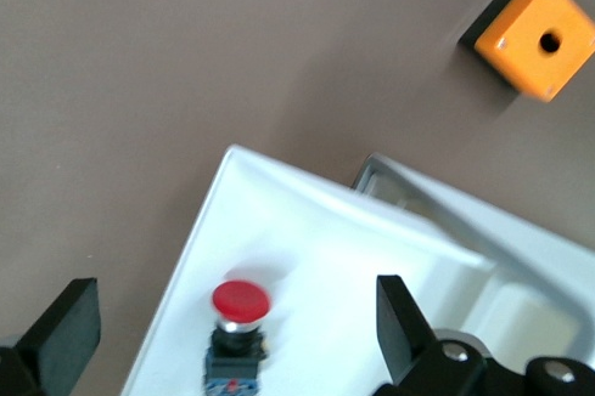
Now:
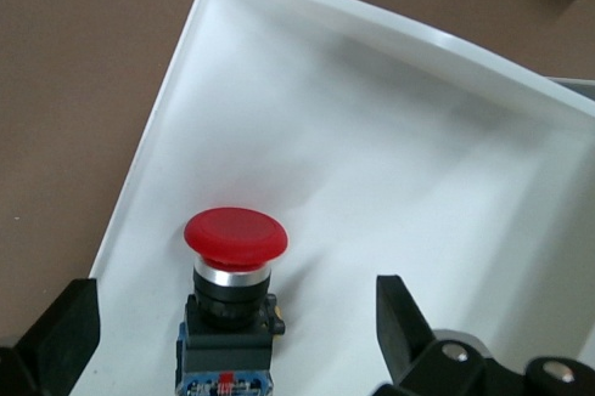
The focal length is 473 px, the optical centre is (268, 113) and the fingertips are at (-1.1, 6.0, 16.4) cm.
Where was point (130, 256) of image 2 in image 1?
[178, 307]
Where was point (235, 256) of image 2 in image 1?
[240, 315]
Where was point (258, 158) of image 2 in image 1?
[256, 252]
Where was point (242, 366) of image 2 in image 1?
[242, 376]
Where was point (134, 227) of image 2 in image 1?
[181, 290]
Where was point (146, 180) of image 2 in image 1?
[189, 261]
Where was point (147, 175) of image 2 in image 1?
[190, 259]
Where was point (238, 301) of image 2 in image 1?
[241, 340]
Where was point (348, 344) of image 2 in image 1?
[307, 362]
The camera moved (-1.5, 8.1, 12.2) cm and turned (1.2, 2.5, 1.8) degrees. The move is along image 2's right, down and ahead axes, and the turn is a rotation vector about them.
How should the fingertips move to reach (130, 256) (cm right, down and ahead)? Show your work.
Same point in image 1: (178, 307)
Lens distortion: small
Corrected for the turn = (178, 307) rotated by (-1.2, -2.5, -1.8) degrees = (162, 324)
Shift in y = 324 - 256 = 68 px
Pixels from centre = 324 - 113 = 211 px
Depth = (focal length * move down - pixels from centre * move ahead) / shift = (473 * 8.1 - 211 * 12.2) / 68 = (3831.3 - 2574.2) / 68 = 1257.1 / 68 = 18.5 cm
Right of the camera = (x - centre x) * depth / focal length = (130 - 268) * 18.5 / 473 = -5.4 cm
Down from the camera = (y - centre y) * depth / focal length = (256 - 113) * 18.5 / 473 = 5.6 cm
Offset = (right, down, depth) - fingertips = (-5.4, 5.6, 18.5) - (-1.1, 6.0, 16.4) = (-4.3, -0.4, 2.1) cm
If I closed now, would that point be between the fingertips? no
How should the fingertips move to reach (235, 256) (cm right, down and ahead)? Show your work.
Same point in image 1: (240, 315)
Lens distortion: small
Corrected for the turn = (240, 315) rotated by (-1.2, -2.5, -1.8) degrees = (225, 329)
Shift in y = 329 - 256 = 73 px
Pixels from centre = 329 - 113 = 216 px
Depth = (focal length * move down - pixels from centre * move ahead) / shift = (473 * 8.1 - 216 * 12.2) / 73 = (3831.3 - 2635.2) / 73 = 1196.1 / 73 = 16.4 cm
Right of the camera = (x - centre x) * depth / focal length = (235 - 268) * 16.4 / 473 = -1.1 cm
Down from the camera = (y - centre y) * depth / focal length = (256 - 113) * 16.4 / 473 = 5.0 cm
Offset = (right, down, depth) - fingertips = (-1.1, 5.0, 16.4) - (-1.1, 6.0, 16.4) = (0.0, -1.0, 0.0) cm
If I closed now, would that point be between the fingertips? maybe
